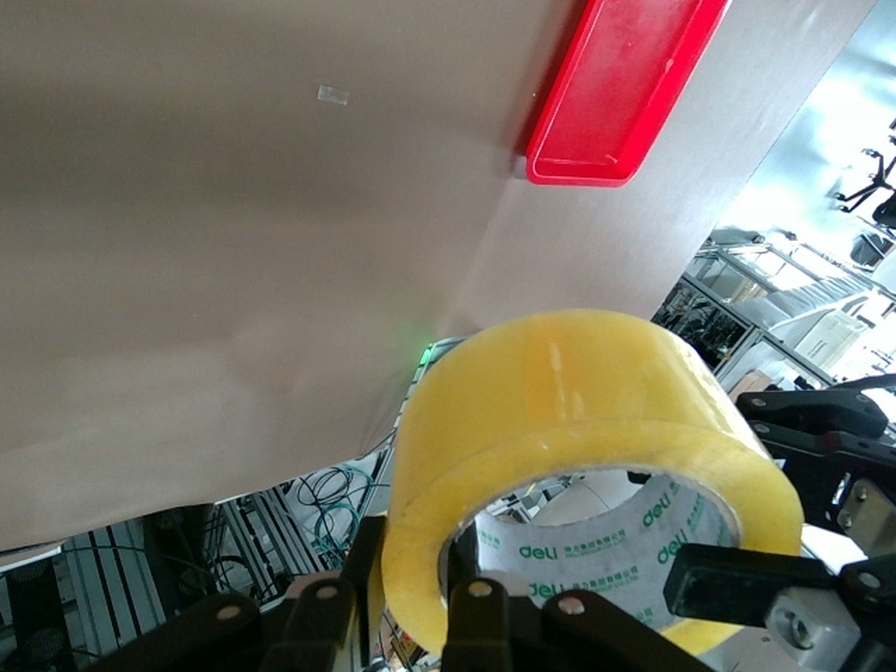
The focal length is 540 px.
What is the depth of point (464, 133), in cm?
64.9
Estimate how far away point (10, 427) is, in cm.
54.7
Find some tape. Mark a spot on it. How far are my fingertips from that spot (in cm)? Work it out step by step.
Where the fingertips would meet: at (418, 547), depth ≈ 16.4 cm
Tape: at (570, 391), depth ≈ 12.0 cm
Ahead = object depth - fingertip depth = 12.0 - 16.4 = -4.4 cm
Right of the fingertips ≈ 3.6 cm
Down from the fingertips ≈ -5.1 cm
Total distance = sqrt(ahead^2 + right^2 + down^2) = sqrt((-4.4)^2 + 3.6^2 + (-5.1)^2) = 7.6 cm
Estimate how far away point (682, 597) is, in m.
0.15
